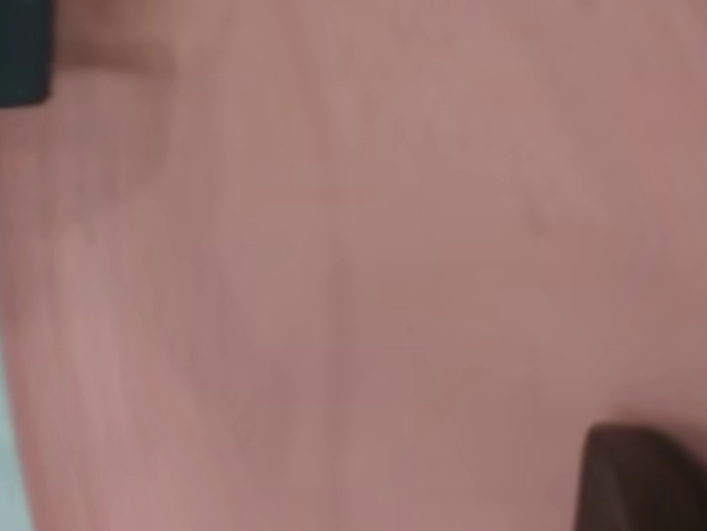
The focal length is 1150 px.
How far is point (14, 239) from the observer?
0.270 m

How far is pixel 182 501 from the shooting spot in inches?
10.07

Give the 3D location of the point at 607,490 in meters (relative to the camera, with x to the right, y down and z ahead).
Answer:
(0.025, 0.022, 0.118)

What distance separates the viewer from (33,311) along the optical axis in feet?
0.900

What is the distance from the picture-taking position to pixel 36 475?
0.280 meters

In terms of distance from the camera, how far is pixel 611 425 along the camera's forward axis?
0.129 metres

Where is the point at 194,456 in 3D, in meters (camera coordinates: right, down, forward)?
(-0.035, 0.042, 0.252)

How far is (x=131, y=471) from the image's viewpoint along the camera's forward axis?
10.49 inches

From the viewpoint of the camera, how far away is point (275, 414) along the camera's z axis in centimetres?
22.7

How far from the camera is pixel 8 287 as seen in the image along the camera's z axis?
0.276 m

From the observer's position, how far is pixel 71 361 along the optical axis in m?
0.273

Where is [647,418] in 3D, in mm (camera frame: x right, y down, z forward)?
(31, 16, 128)

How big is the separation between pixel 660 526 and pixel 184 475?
16.4cm
